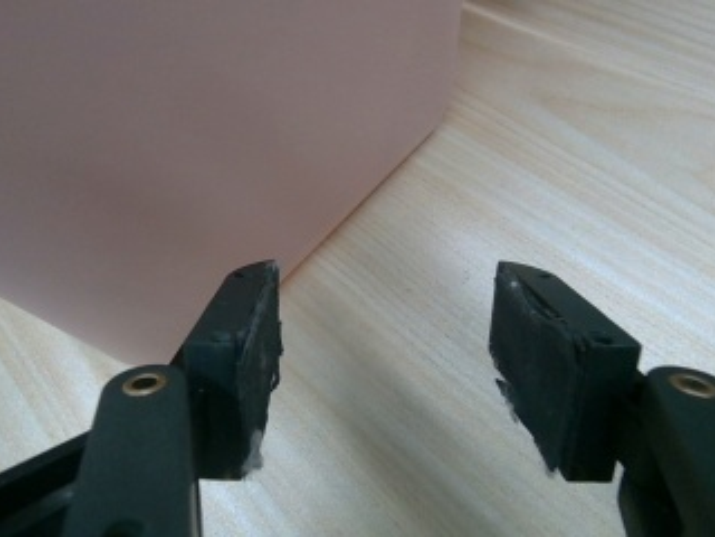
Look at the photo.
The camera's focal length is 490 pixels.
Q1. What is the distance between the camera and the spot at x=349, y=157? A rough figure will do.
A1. 13 cm

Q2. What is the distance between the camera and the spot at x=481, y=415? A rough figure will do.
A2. 13 cm

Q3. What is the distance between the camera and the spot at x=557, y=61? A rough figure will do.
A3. 19 cm

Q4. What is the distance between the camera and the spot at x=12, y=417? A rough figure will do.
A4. 15 cm

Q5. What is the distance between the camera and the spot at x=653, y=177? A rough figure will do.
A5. 16 cm

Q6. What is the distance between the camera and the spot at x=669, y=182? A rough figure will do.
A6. 16 cm

